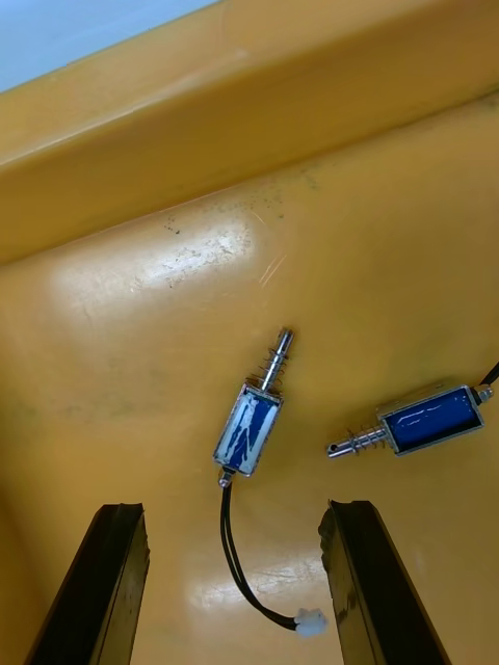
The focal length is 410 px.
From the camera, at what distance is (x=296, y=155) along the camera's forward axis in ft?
0.442

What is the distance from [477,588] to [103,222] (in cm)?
19.6

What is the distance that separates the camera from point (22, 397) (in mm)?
168

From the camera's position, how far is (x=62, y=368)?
0.539 ft

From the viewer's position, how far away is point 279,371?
0.492ft

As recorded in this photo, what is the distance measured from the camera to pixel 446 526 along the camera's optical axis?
0.153 meters

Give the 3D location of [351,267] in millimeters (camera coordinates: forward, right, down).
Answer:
(145, 40, -19)

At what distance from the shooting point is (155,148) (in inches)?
3.95

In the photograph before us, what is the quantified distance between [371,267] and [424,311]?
0.024m

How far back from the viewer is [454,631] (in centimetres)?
15.8

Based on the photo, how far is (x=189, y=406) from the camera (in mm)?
159

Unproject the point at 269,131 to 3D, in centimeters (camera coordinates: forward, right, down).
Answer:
(11.0, 0.8, -5.2)

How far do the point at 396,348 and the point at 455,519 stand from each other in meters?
0.069

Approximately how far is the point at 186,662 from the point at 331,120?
21.9 cm

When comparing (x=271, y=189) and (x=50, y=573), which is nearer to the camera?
(x=271, y=189)

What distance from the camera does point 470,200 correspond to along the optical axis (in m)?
0.137

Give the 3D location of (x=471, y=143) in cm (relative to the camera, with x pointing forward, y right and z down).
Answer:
(13.5, 7.7, -6.0)

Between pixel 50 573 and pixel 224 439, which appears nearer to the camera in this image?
pixel 224 439

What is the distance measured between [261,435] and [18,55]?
0.170 metres

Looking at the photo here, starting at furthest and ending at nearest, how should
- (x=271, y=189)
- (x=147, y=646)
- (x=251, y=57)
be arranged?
(x=147, y=646) → (x=271, y=189) → (x=251, y=57)

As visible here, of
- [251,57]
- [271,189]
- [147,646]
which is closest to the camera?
[251,57]

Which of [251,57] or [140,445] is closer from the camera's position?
[251,57]

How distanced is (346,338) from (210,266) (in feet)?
0.185
